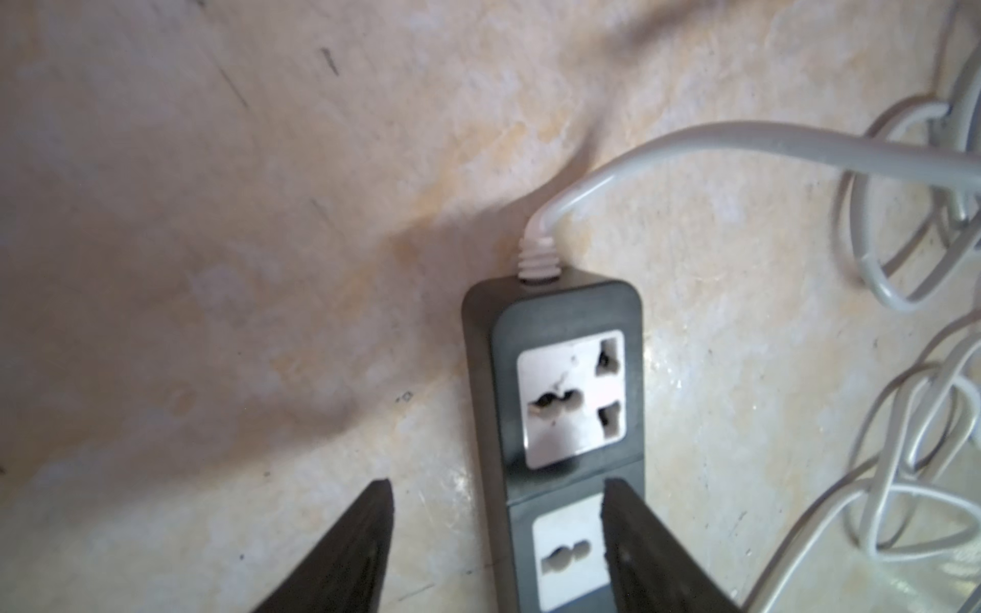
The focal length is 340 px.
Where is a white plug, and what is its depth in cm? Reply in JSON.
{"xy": [570, 375], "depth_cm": 9.7}
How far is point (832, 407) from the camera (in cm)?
19.7
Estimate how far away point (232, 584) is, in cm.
10.9
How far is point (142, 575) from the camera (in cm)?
10.1
